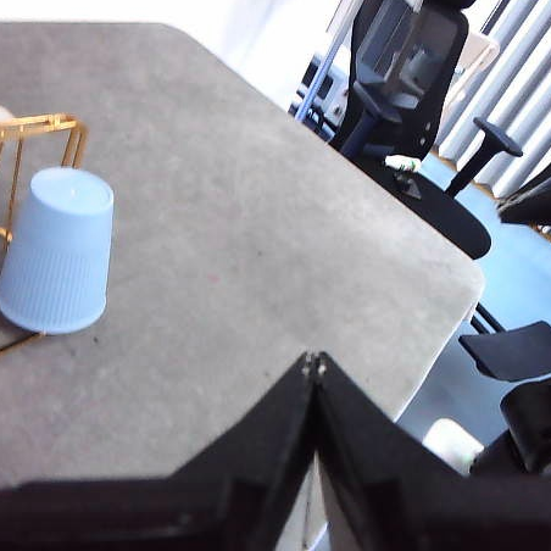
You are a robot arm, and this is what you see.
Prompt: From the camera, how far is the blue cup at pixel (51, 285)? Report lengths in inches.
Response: 16in

